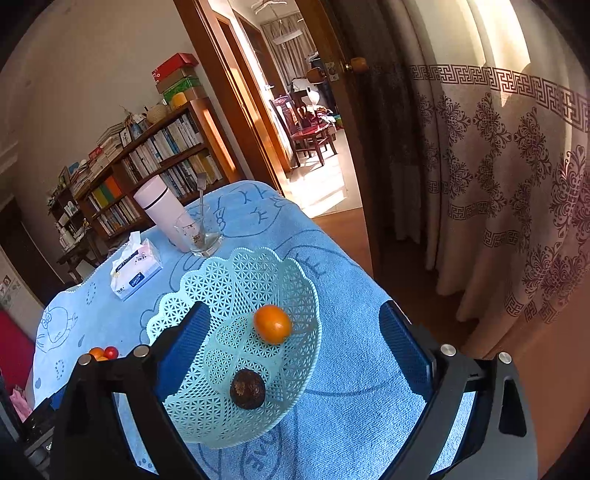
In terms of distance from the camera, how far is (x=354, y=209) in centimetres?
169.8

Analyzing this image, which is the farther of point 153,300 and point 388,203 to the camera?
point 388,203

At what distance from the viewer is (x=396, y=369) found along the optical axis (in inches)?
5.55

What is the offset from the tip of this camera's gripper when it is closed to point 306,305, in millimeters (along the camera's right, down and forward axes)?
(11, 20, 69)

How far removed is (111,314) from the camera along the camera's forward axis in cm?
35.3

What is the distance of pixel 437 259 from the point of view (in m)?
0.853

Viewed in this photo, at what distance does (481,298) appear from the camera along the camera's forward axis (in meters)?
0.557

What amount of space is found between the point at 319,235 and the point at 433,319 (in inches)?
30.69

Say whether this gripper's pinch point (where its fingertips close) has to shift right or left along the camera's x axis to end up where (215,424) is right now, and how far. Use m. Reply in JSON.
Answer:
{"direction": "left", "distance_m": 0.071}

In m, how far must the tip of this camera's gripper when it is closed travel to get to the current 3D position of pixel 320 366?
0.092

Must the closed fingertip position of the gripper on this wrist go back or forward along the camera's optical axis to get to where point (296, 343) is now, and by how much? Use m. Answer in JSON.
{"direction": "forward", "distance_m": 0.070}

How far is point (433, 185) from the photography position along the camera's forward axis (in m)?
0.679

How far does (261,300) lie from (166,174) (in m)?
1.421

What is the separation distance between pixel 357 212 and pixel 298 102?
1.933 metres

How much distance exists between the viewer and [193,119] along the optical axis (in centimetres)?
107.2

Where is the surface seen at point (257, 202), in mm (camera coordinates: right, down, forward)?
(-73, -83, 461)

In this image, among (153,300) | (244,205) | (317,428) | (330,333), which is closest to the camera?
(317,428)

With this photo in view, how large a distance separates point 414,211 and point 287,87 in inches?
172.75

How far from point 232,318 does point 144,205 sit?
265mm

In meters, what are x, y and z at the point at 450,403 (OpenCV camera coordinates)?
(0.045, 0.046, 0.040)

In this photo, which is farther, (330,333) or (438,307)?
(438,307)

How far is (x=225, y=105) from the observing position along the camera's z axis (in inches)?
45.67

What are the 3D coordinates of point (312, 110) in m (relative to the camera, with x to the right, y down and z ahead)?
(0.282, -1.837, 2.790)

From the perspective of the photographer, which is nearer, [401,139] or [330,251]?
[330,251]

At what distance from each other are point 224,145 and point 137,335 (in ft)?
3.959

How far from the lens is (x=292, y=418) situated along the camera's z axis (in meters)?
0.151

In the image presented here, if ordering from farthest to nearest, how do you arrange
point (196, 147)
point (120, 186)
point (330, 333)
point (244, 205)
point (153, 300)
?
point (120, 186), point (196, 147), point (244, 205), point (153, 300), point (330, 333)
